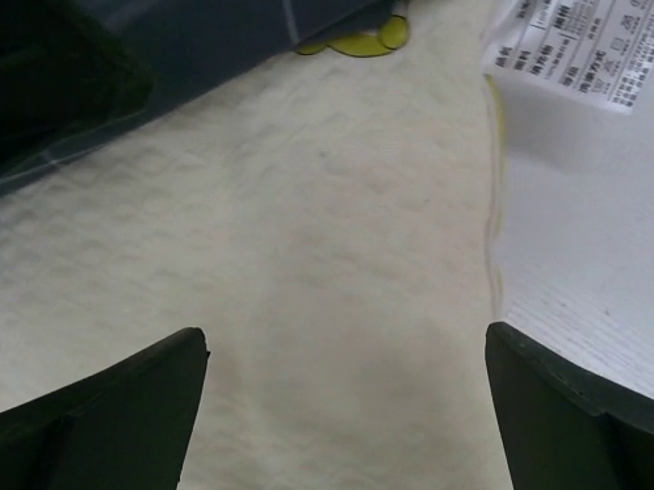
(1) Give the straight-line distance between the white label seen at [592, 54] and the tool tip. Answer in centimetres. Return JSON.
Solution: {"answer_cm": 15.9}
